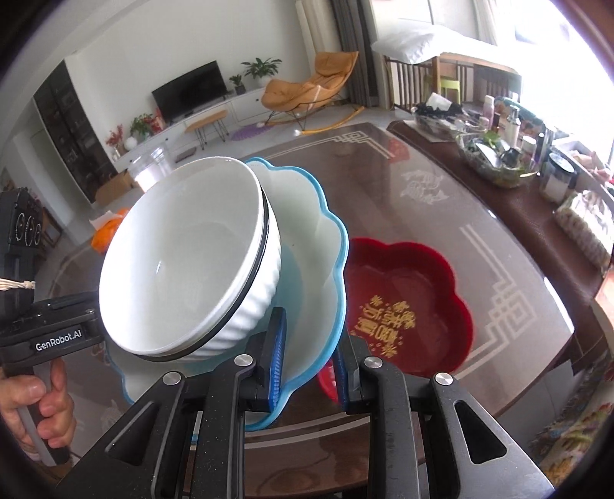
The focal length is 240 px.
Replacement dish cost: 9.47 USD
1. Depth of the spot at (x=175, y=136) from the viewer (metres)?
Around 2.29 meters.
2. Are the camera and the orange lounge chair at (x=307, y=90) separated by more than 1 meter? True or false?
True.
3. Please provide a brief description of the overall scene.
The photograph shows an indoor living space viewed past a black gripper, which is in front of a white bowl and a pale scalloped dish with a blue rim. A red dish with gold characters rests on a brown table with pale geometric patterns. The background includes a television, potted plants, a lounge chair and a side surface crowded with assorted items.
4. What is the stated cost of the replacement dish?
9.47 USD
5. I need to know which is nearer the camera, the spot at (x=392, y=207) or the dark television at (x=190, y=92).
The spot at (x=392, y=207).
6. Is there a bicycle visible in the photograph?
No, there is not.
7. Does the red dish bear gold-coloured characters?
Yes, gold-coloured characters appear on the red dish.
